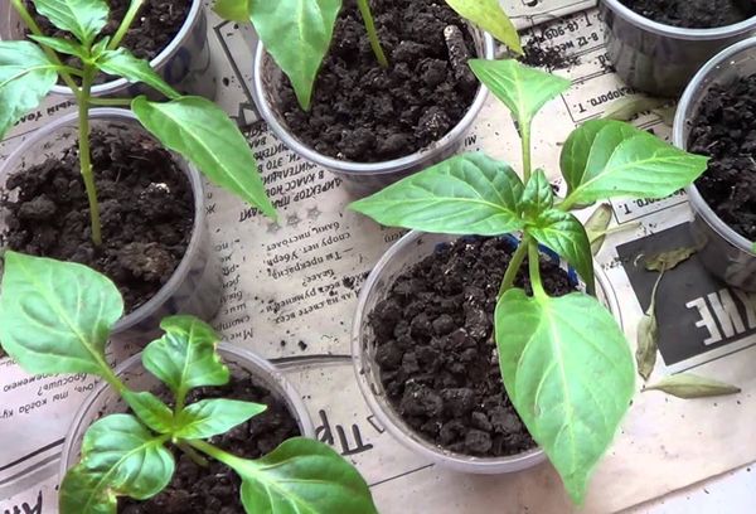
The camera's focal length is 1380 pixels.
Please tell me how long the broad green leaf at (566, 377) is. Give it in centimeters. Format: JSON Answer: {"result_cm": 6}
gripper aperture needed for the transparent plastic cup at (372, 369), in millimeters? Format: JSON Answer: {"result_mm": 94}
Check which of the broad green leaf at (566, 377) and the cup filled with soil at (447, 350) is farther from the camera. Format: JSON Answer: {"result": "cup filled with soil"}
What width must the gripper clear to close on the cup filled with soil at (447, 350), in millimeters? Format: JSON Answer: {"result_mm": 93}
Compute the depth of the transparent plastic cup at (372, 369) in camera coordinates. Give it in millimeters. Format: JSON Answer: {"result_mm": 489}
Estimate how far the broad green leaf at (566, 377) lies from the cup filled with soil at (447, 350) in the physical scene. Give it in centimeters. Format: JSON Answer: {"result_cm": 10}
